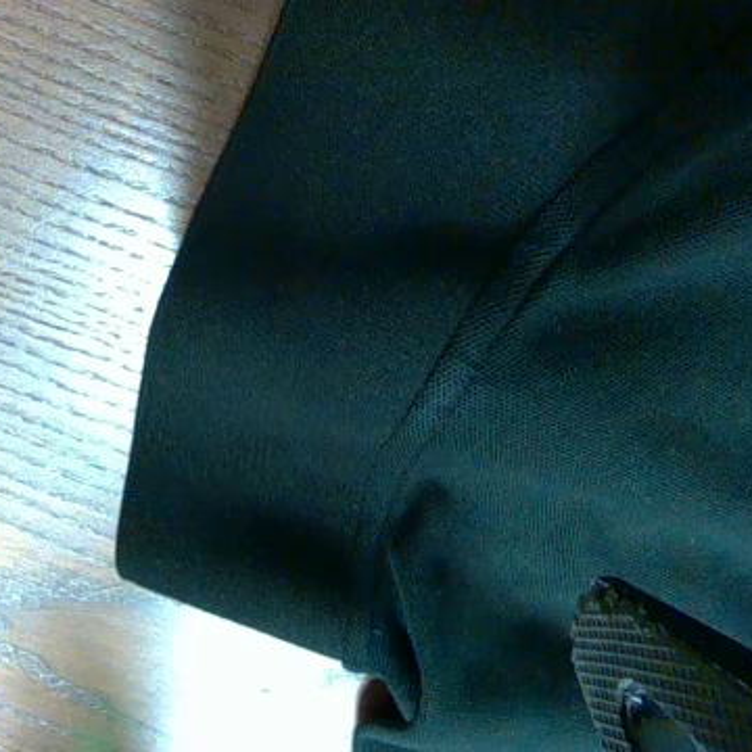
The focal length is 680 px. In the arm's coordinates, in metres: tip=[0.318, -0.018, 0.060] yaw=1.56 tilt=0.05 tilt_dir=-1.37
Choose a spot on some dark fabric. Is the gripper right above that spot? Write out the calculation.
Dark fabric: pixel (546, 364)
Where the gripper would land: (292, 385)
Gap right in the image ≈ 0.056 m
Gap up in the image ≈ 0.009 m
Image right, in the arm's axes = (cos(yaw), sin(yaw)) = (cos(1.56), sin(1.56)) = (0.011, 1.000)
Image up, in the arm's axes = (-sin(yaw), cos(yaw)) = (-1.000, 0.011)
Move = gap right × image right + gap up × image up = 0.056 × (0.011, 1.000) + 0.009 × (-1.000, 0.011) = (-0.008, 0.056) m
Goal = tip + move = (0.318, -0.018) + (-0.008, 0.056) = (0.310, 0.038) m
Length of the move = √((-0.008)² + 0.056²) = 0.057 m
Lined up (within 0.02 m)? 0.057 ≥ 0.02, so no
